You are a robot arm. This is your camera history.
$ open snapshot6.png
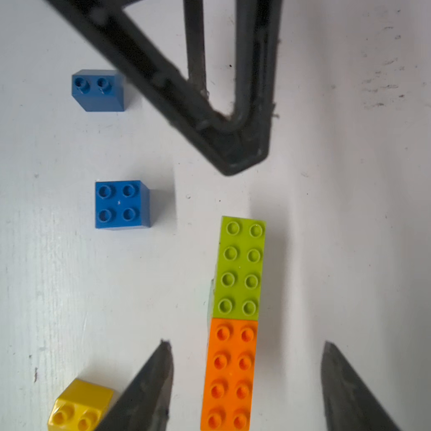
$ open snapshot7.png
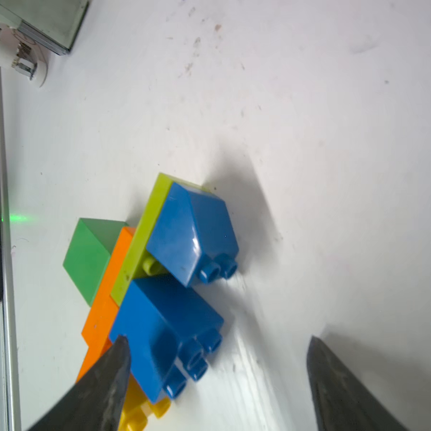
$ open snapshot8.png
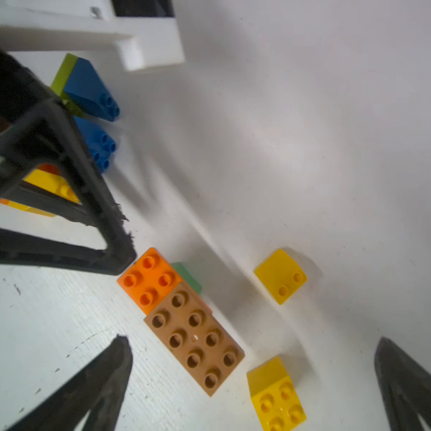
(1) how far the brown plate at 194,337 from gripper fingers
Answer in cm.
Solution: Around 7.5 cm.
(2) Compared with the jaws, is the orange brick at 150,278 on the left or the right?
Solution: Left.
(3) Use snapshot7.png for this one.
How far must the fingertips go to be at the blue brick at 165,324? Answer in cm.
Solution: Around 2.2 cm.
